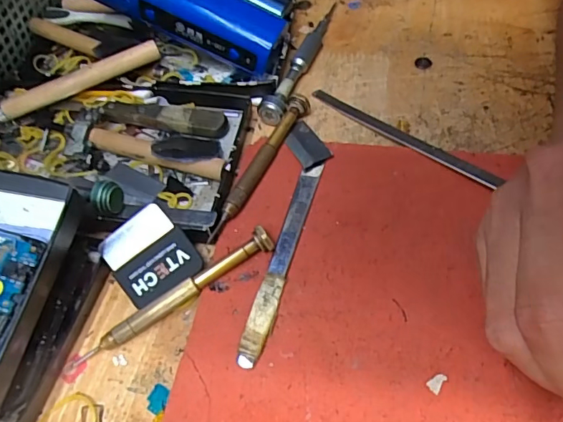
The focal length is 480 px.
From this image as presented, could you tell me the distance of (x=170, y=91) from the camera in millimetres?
294

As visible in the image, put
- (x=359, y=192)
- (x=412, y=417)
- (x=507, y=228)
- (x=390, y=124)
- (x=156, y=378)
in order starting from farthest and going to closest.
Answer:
(x=390, y=124), (x=359, y=192), (x=156, y=378), (x=412, y=417), (x=507, y=228)

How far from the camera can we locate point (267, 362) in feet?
0.681

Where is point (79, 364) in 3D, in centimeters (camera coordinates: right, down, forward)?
(-9.3, 7.1, 22.0)

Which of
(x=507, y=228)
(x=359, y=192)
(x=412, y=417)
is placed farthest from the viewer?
(x=359, y=192)

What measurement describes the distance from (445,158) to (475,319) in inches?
3.50

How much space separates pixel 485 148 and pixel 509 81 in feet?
0.186

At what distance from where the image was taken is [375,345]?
0.208 meters

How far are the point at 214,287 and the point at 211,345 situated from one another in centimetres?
2.9

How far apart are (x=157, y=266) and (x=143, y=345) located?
0.037 metres

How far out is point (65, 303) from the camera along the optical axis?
21.8 centimetres

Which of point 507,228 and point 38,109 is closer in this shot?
point 507,228

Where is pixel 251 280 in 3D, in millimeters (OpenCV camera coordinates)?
(-15, 34, 231)

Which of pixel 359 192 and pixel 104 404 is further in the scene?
pixel 359 192

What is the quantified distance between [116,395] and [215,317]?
0.054 metres

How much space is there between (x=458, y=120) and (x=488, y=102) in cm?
2.3

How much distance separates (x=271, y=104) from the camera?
0.920ft

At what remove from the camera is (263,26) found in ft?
0.966

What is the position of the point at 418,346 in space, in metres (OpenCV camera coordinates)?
(0.059, 0.058, 0.205)

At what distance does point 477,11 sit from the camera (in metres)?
0.334

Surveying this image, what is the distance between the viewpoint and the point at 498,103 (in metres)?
0.286

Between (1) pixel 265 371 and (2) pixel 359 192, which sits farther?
(2) pixel 359 192

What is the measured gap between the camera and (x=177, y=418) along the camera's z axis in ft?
0.649
